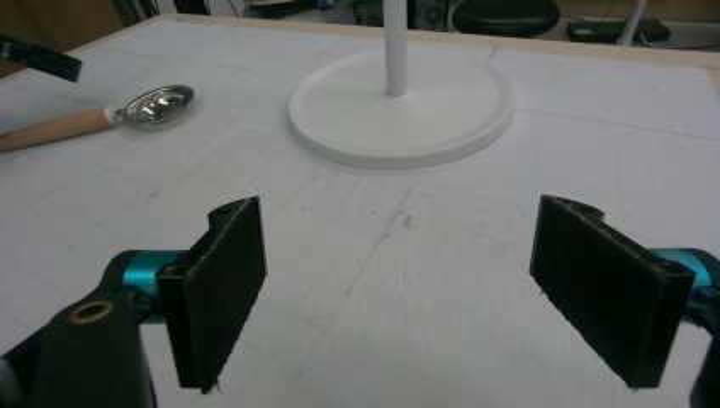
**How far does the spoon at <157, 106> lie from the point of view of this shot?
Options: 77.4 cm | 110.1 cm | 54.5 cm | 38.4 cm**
38.4 cm

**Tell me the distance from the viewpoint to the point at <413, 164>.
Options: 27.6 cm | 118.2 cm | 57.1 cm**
27.6 cm

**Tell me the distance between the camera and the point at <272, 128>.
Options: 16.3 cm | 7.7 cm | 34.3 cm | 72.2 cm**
34.3 cm

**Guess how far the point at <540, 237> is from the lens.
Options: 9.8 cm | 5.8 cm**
9.8 cm

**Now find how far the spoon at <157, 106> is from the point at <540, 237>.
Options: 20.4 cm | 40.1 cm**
40.1 cm

